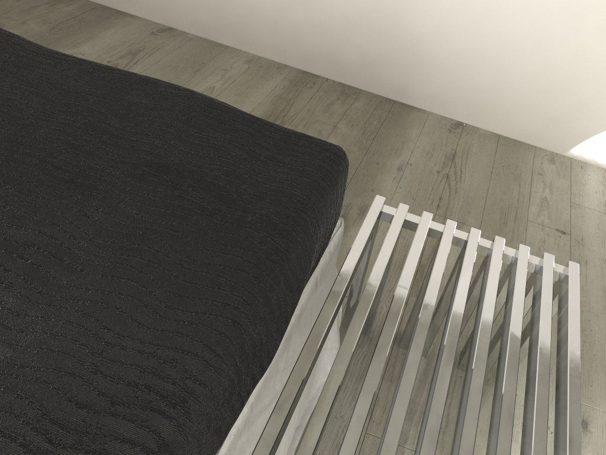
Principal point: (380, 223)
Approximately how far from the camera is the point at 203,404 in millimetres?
726

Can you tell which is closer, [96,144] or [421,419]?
[96,144]

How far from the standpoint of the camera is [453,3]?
8.34 ft

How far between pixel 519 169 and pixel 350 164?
35.6 inches

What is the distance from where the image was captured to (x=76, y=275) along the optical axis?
32.0 inches

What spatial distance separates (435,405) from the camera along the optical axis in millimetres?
1020

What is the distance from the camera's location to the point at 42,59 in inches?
47.4

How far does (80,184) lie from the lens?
94cm

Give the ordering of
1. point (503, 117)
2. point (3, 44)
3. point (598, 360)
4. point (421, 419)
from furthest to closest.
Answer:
1. point (503, 117)
2. point (598, 360)
3. point (421, 419)
4. point (3, 44)

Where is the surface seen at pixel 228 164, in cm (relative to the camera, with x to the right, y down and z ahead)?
(-32, -12, 107)

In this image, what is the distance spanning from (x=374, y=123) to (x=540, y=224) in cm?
100

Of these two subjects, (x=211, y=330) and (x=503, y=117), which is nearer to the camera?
(x=211, y=330)

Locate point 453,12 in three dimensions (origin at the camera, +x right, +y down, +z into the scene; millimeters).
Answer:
(364, -1049, 2567)

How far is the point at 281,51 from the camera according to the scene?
9.73 feet

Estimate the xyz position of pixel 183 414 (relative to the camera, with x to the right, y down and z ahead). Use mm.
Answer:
(-266, 258, 699)

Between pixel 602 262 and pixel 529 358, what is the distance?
4.13 ft

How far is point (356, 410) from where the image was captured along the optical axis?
0.98 m

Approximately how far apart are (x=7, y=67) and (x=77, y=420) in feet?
2.91

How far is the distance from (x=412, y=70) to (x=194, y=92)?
5.90 feet

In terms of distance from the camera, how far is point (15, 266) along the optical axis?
0.80 metres

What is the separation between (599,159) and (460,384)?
5.64 feet

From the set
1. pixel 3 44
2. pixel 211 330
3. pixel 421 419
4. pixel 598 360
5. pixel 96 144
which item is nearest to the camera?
pixel 211 330

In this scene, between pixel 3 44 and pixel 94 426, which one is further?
pixel 3 44
